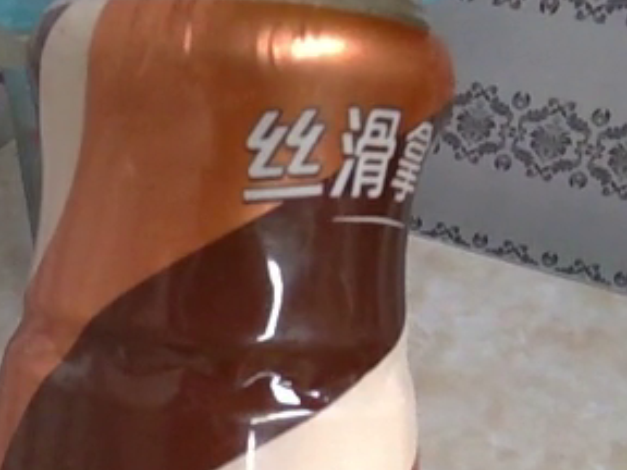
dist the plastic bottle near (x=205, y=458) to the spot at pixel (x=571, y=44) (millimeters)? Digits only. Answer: 691
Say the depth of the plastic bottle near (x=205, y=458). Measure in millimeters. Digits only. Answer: 60
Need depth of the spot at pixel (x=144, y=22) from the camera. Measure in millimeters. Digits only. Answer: 64
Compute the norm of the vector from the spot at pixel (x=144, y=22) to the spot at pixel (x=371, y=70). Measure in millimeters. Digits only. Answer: 17
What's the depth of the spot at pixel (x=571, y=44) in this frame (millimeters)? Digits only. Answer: 704
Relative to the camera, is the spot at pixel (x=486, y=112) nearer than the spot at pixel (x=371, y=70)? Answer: No
